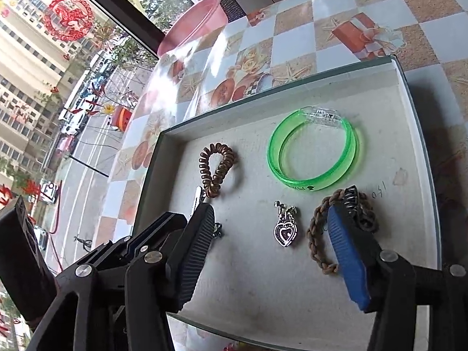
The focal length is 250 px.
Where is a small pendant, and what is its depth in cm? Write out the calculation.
Pixel: (286, 226)
Opposite edges: (284, 247), (286, 205)
Apparent size = sqrt((286 - 284)^2 + (247 - 205)^2) = 42 px
Actual size: about 3.3 cm
Distance from the camera = focal length * actual size / apparent size = 250 * 3.3 / 42 = 19.6 cm
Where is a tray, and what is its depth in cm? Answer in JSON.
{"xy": [261, 292], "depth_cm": 17.4}
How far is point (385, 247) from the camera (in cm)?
14.6
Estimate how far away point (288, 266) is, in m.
0.174
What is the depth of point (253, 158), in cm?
24.4
